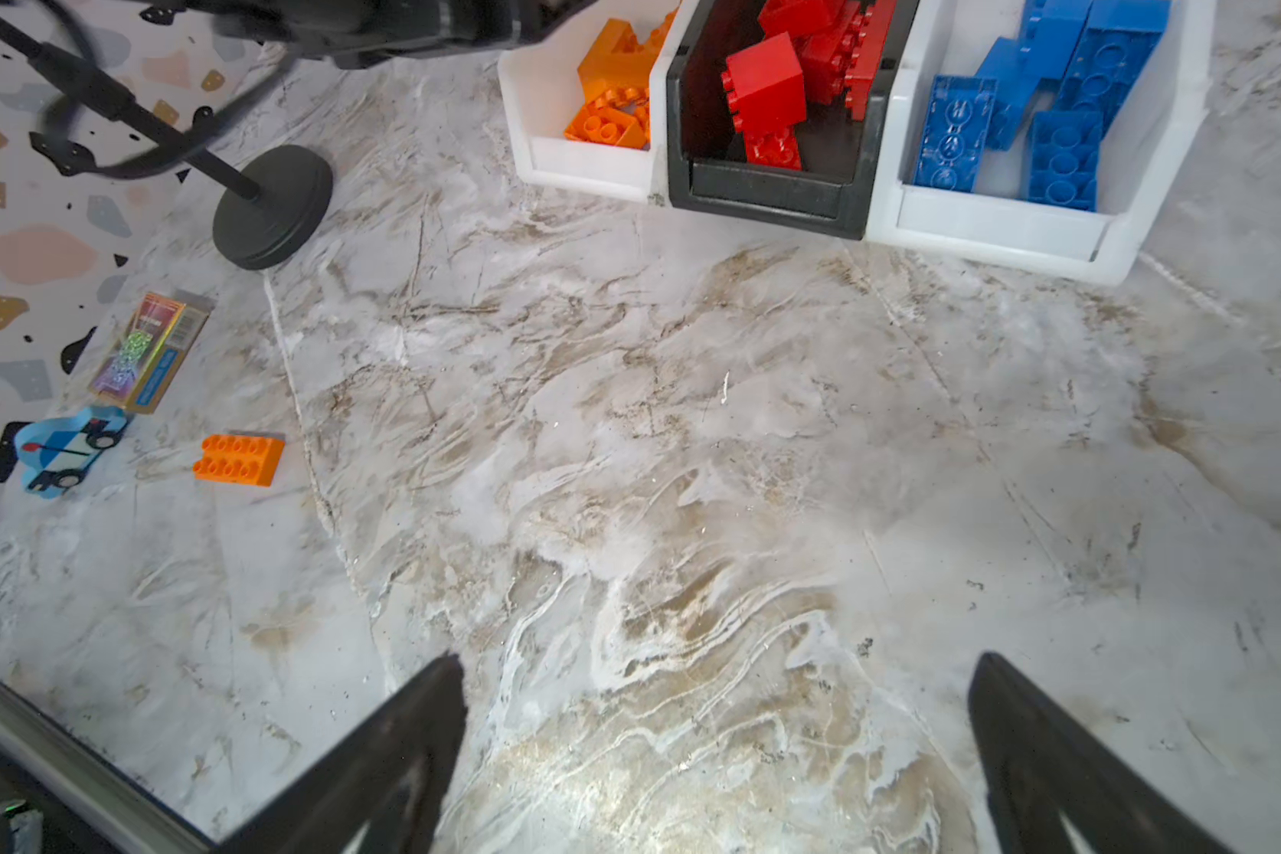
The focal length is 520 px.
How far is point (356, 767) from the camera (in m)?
0.068
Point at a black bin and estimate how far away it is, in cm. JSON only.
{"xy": [818, 197], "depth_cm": 28.2}
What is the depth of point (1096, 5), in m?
0.243
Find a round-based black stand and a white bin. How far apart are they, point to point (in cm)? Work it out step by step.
Round-based black stand: at (262, 230), depth ≈ 43.6 cm
White bin: at (1001, 230), depth ≈ 25.1 cm
Gap in the image plane ≈ 52.7 cm
Depth gap = 43.6 - 25.1 = 18.5 cm
Straight-line distance = √(gap in the image plane² + depth gap²) = √(52.7² + 18.5²) = 55.9 cm
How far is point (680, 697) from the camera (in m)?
0.259
